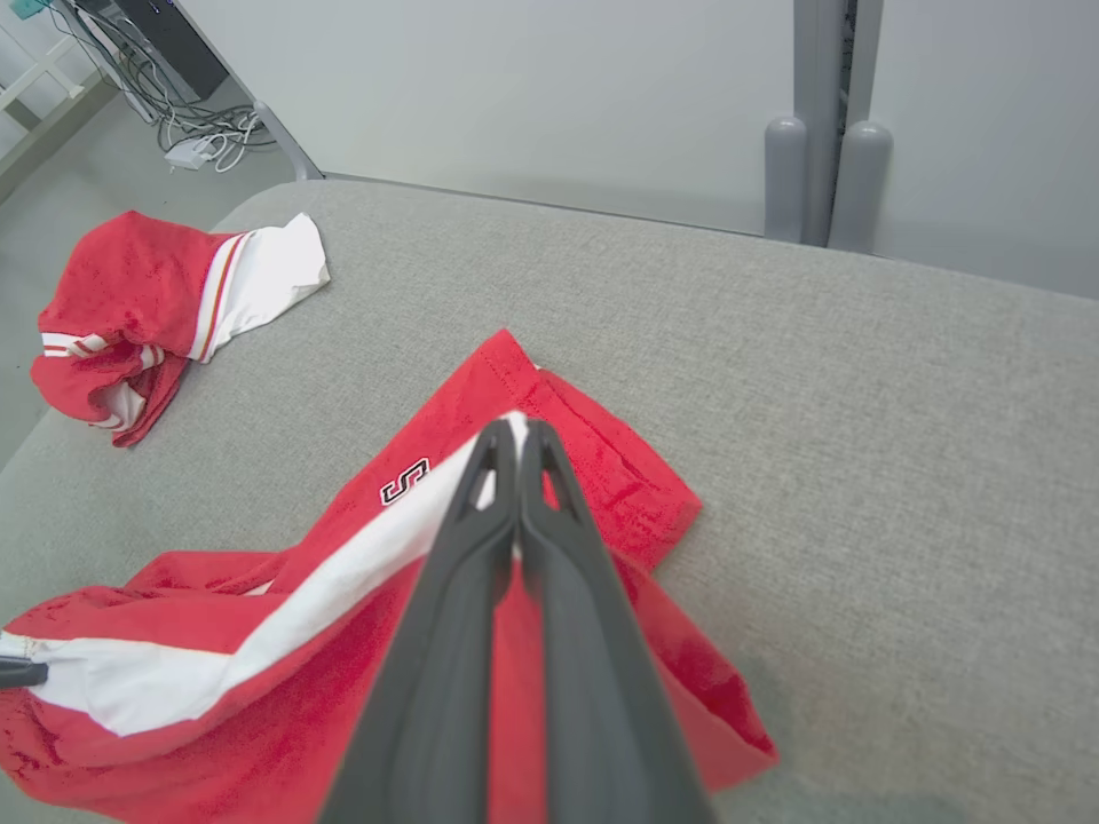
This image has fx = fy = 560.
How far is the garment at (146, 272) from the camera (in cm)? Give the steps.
Physical size ≈ 13.1 cm
Opposite edges: (105, 223), (214, 352)
Size in the image = √((214 − 105)² + (352 − 223)²) = 169 px
Distance from the camera = focal length × physical size ÷ size in the image = 560 × 13.1 ÷ 169 = 43.4 cm
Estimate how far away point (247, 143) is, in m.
1.533
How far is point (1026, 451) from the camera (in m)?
0.203
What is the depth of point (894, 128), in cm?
46.2
